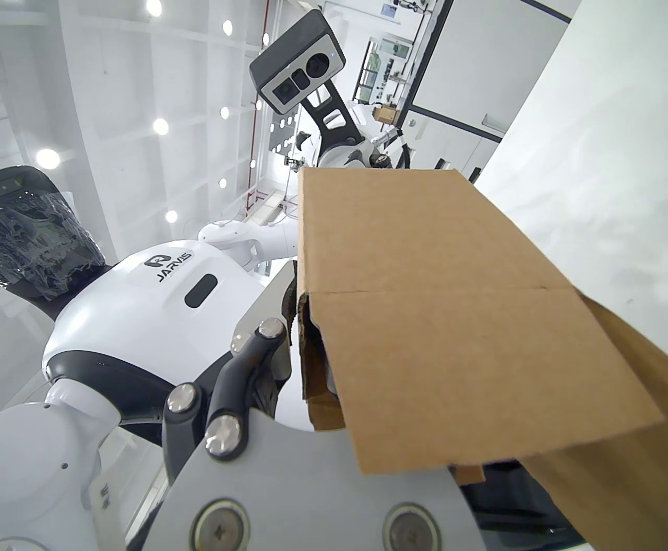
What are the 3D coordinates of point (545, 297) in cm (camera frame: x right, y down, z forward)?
(6.7, 1.0, 7.2)

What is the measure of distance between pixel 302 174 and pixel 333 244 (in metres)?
0.054

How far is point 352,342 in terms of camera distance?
61 mm

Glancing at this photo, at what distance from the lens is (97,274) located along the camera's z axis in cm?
42.8

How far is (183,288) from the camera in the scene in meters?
0.354

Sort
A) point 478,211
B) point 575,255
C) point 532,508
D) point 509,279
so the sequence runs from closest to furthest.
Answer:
point 509,279 < point 478,211 < point 575,255 < point 532,508

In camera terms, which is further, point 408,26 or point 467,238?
point 408,26

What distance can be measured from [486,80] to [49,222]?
1151 mm

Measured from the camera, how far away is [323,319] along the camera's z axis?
6.4 cm

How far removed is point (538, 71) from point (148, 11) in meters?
4.963

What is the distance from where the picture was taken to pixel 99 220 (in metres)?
3.465

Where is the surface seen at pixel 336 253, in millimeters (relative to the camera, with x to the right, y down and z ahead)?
(4, -4, 79)

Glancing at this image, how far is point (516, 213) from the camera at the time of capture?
0.450 meters

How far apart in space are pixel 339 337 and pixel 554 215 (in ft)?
1.539

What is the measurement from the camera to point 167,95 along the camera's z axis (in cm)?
393.4

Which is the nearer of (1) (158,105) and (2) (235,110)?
(1) (158,105)

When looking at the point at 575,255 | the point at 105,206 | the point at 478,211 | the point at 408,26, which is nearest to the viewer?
the point at 478,211

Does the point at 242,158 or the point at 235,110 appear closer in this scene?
the point at 235,110

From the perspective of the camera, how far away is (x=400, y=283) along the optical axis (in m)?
0.072

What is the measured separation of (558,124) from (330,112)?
44.9 cm

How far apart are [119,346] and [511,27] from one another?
1191 mm

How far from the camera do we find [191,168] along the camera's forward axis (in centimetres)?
484.5

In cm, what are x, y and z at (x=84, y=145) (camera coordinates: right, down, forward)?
(-301.8, -152.4, 300.7)
